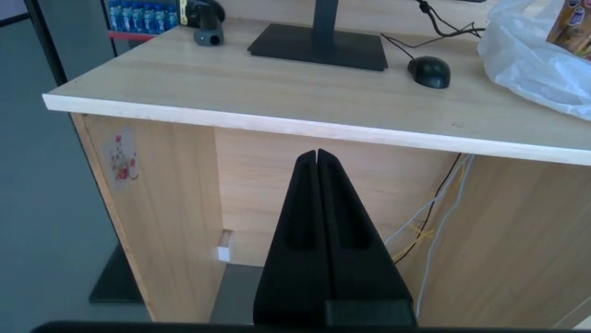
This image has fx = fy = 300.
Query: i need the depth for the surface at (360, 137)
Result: 31.7 cm
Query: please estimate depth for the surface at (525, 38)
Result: 40.7 cm
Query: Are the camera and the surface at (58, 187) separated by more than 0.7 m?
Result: Yes
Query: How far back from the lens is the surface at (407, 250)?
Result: 111.0 cm
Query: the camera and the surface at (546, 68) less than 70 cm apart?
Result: Yes
